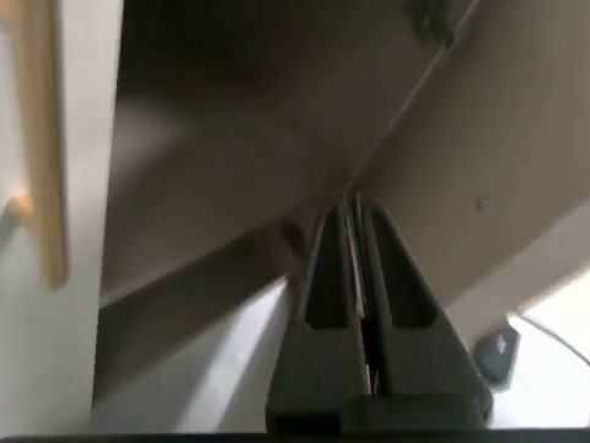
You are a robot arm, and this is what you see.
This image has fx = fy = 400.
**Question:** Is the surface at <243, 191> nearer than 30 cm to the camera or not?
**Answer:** No

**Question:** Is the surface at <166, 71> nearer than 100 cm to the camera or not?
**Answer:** Yes

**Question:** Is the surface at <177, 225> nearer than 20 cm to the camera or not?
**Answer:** No

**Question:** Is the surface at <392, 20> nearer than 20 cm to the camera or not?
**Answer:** No

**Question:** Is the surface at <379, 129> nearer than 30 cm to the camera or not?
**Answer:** No

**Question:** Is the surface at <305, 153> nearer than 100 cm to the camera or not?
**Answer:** Yes

